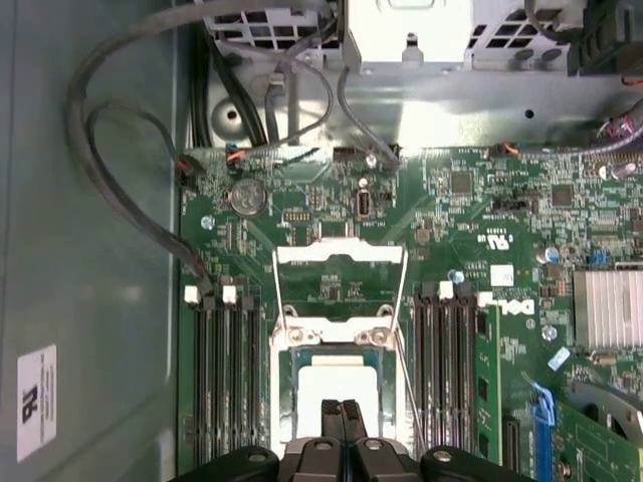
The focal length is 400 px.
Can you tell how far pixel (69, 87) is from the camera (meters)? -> Roughly 0.13 meters.
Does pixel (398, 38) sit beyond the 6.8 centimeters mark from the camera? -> Yes.
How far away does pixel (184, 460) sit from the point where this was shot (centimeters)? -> Roughly 22 centimeters.
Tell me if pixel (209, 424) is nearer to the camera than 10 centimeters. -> No.
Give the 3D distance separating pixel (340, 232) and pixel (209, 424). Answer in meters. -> Roughly 0.13 meters.
